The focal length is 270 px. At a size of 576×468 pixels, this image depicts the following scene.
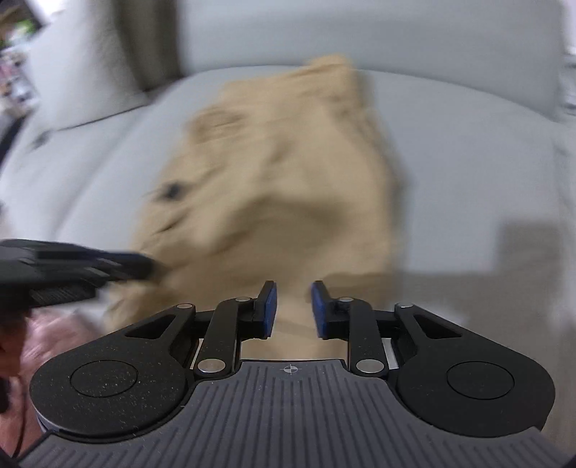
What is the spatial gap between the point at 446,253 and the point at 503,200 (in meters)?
0.118

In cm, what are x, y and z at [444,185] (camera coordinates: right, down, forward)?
(17.8, -6.6, 27.5)

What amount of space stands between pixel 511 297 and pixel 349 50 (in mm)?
505

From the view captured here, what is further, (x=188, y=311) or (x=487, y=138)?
(x=487, y=138)

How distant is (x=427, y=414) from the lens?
0.043 meters

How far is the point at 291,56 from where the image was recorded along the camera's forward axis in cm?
49.3

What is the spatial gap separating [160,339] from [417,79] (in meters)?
0.546

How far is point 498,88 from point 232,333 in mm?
559

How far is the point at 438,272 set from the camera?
0.228 meters

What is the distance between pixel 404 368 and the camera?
0.059m

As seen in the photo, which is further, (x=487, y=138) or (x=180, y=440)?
(x=487, y=138)

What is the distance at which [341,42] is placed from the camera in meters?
0.421

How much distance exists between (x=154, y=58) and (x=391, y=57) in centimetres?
58.1

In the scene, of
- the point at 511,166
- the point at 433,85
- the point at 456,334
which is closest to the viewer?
the point at 456,334

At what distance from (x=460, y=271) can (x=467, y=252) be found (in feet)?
0.075

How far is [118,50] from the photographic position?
0.426 metres

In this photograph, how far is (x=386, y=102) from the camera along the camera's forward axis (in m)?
0.379

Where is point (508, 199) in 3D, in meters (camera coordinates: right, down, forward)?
(0.261, -0.050, 0.244)

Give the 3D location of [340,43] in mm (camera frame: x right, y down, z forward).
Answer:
(96, -398, 423)

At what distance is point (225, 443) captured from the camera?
0.038 meters

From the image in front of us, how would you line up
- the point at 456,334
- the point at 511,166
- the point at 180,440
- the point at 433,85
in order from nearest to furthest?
the point at 180,440
the point at 456,334
the point at 511,166
the point at 433,85

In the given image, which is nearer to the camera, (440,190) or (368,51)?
(440,190)

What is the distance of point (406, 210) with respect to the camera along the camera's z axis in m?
0.270
